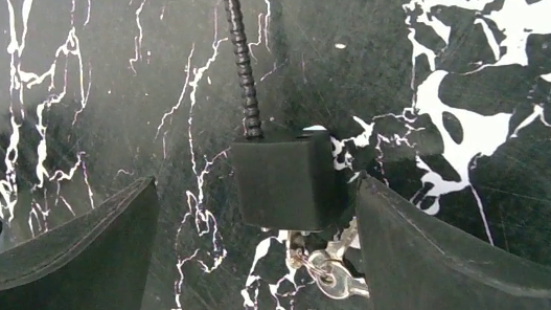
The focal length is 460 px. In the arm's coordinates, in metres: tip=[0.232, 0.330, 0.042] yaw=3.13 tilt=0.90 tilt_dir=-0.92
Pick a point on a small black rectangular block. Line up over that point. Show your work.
Small black rectangular block: at (287, 178)
Spot straight below the gripper: (255, 176)
Gap right in the image ≈ 0.013 m
Gap up in the image ≈ 0.002 m
Image right, in the arm's axes = (cos(yaw), sin(yaw)) = (cos(3.13), sin(3.13)) = (-1.000, 0.012)
Image up, in the arm's axes = (-sin(yaw), cos(yaw)) = (-0.012, -1.000)
Move = gap right × image right + gap up × image up = 0.013 × (-1.000, 0.012) + 0.002 × (-0.012, -1.000) = (-0.013, -0.002) m
Target = tip + move = (0.232, 0.330) + (-0.013, -0.002) = (0.219, 0.328) m
Length of the move = √((-0.013)² + (-0.002)²) = 0.013 m
Lined up already (within 0.02 m)? 0.013 < 0.02, so yes
